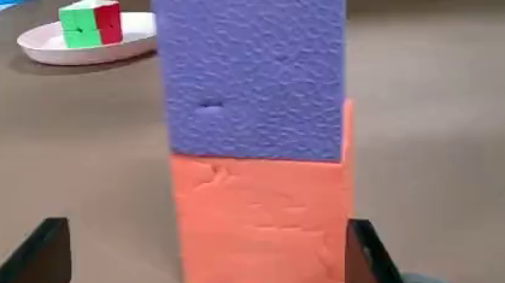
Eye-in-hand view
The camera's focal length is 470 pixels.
### Looking at the image, how far left or right of the fingertips is the purple foam block seen at [253, 57]?
right by 0.014 m

### which way to nudge the arm for the orange foam block seen at [264, 224], left or right
right

### how far do the fingers have to go forward to get to the orange foam block seen at [264, 224]
roughly 0.012 m

### Which vertical adjustment, up or down in the camera picture, aims the jaws straight at the purple foam block seen at [253, 57]?
up

